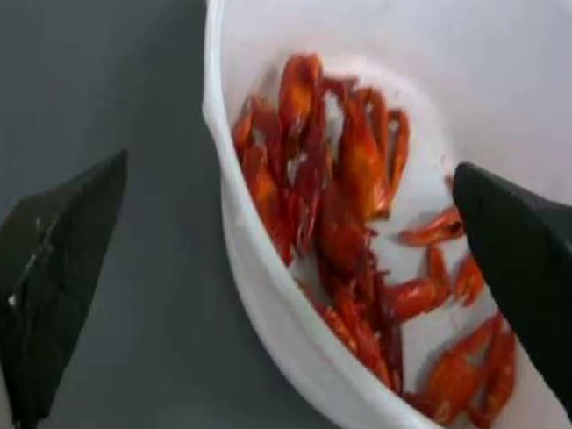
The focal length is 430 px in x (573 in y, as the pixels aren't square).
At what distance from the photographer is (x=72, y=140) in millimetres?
224

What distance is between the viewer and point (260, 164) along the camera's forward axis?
0.724 feet

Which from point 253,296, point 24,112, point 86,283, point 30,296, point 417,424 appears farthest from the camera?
point 24,112

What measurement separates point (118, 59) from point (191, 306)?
0.413 ft

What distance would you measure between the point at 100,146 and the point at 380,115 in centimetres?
16.1

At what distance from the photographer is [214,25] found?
0.16 m

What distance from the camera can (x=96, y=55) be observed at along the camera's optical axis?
248 mm

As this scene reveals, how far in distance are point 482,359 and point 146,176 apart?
0.639 ft

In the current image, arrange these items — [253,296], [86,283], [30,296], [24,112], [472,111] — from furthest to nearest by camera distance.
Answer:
[472,111] → [24,112] → [253,296] → [86,283] → [30,296]

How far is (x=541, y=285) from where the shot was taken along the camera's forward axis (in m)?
0.10

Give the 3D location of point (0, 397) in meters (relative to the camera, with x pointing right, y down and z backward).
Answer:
(-0.050, 0.024, -0.073)

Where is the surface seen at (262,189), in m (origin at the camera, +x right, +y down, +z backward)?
(-0.012, -0.010, -0.216)

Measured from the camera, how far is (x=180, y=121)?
0.25 metres

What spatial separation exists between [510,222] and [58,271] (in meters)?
0.10

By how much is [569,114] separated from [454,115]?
6.0cm

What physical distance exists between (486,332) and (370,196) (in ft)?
0.28

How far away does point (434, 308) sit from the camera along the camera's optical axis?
244mm

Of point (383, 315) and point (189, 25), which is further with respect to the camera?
point (189, 25)

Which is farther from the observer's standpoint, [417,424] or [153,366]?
[153,366]

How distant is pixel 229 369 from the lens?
0.684ft

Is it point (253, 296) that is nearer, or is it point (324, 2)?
point (253, 296)

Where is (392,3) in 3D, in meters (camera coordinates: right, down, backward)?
(0.064, -0.096, -0.255)

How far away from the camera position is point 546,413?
21.2 cm
